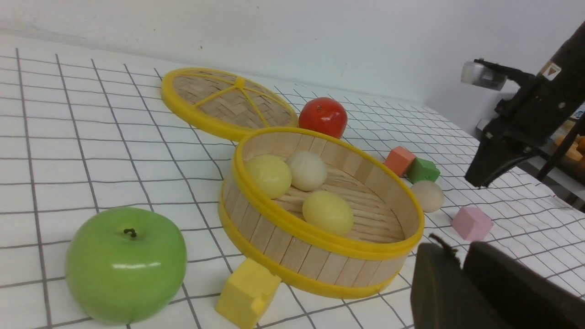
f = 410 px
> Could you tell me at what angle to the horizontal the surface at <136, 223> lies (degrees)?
5
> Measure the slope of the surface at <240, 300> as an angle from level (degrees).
87
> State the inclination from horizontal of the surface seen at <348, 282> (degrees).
90
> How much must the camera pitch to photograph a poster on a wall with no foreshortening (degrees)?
28
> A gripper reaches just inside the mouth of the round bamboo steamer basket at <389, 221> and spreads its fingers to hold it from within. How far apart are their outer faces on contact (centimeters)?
20.9
